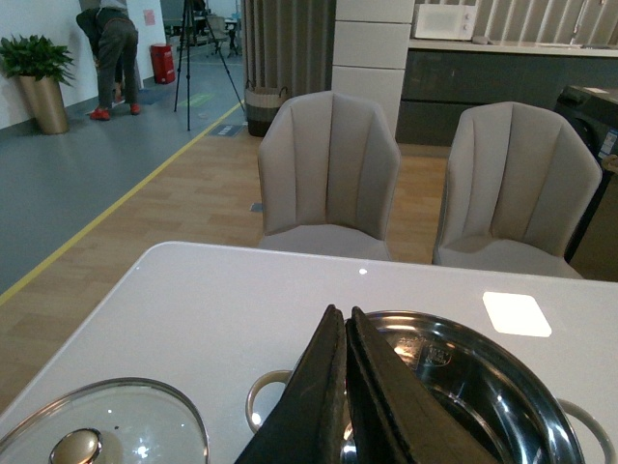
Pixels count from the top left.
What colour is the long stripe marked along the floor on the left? Yellow
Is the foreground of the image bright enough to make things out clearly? Yes, the foreground is well lit and easy to make out.
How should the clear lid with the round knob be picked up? Grip it by the round knob in the middle and lift it gently, keeping it level.
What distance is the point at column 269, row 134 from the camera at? 1296 mm
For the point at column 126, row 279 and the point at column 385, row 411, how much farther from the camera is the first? 635 mm
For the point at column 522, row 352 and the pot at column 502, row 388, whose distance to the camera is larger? The point at column 522, row 352
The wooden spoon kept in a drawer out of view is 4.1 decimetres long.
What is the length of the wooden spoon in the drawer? The wooden spoon is 4.1 decimetres long.
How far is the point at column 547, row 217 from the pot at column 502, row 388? 1159 mm
